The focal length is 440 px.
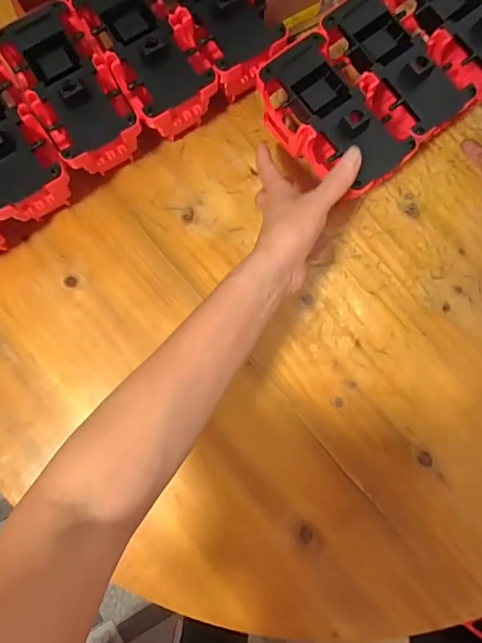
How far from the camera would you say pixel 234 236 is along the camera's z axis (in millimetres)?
483

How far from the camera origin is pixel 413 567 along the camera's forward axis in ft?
1.487

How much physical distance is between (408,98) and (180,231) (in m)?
0.260

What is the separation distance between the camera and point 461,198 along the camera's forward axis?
1.600ft

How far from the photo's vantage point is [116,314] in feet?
1.549

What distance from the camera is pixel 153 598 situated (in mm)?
447

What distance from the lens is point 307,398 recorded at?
0.466 metres

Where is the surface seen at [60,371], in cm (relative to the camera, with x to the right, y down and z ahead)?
(-19.0, 5.3, 46.7)

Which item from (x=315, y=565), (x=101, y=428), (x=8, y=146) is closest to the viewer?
(x=101, y=428)

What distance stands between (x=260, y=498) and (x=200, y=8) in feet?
1.594

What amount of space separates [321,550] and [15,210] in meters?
0.441

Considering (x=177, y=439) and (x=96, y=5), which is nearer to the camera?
(x=177, y=439)

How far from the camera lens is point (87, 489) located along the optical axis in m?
0.249

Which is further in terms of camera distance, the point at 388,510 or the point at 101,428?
the point at 388,510

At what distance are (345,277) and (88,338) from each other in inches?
11.20

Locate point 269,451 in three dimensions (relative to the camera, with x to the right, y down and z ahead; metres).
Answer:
(0.030, 0.134, 0.459)

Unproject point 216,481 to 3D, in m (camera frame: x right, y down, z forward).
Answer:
(-0.025, 0.164, 0.459)

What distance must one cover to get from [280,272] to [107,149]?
0.218 meters

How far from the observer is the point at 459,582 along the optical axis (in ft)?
1.494

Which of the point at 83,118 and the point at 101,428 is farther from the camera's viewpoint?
the point at 83,118

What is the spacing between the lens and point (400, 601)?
0.447 m

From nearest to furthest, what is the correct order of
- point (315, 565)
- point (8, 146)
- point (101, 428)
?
point (101, 428), point (8, 146), point (315, 565)

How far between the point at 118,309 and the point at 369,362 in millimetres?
274
